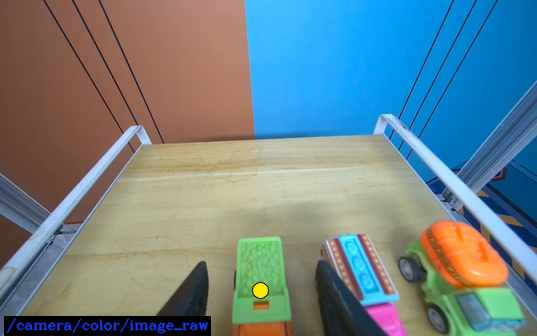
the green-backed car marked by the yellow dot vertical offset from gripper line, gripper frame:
Down: 0.003 metres.
